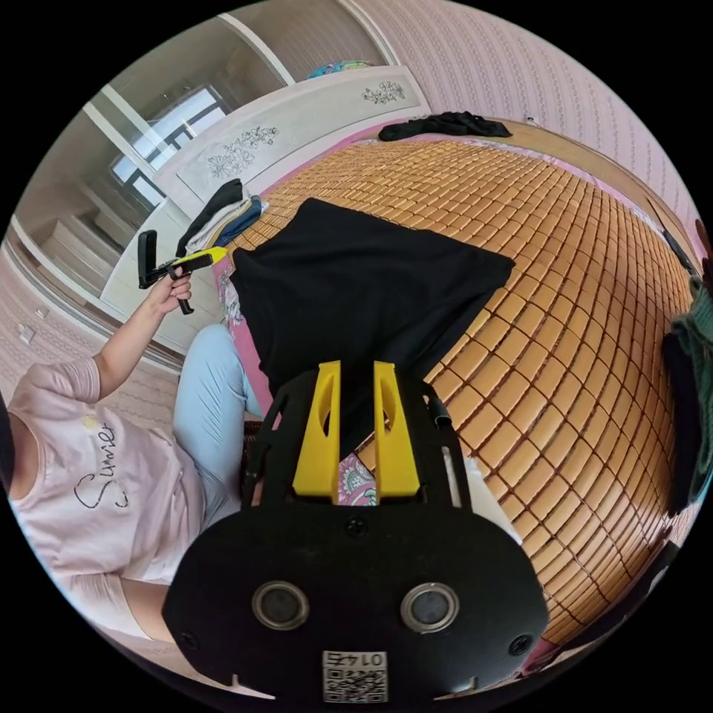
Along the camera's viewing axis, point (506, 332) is 9 inches out.
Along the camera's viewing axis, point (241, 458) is 25 inches out.
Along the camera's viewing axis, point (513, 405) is 8 inches out.
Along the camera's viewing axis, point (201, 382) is 22 inches out.
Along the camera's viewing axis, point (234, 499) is 21 inches out.
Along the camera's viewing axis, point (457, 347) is 10 inches out.
